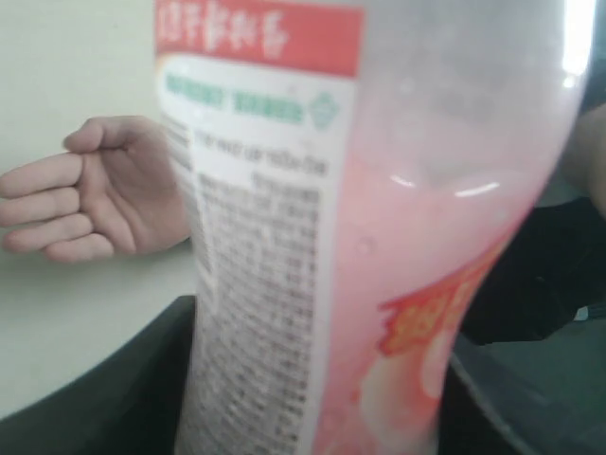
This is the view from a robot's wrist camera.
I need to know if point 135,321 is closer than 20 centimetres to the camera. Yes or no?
no
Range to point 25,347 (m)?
0.335 metres or so.
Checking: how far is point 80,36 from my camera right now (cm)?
Point 80,36 sits about 44.5 centimetres away.
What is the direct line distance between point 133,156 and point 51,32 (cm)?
I get 20.7 centimetres.
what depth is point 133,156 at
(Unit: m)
0.306 metres from the camera.
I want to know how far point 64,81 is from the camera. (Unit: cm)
Around 41.9 centimetres.
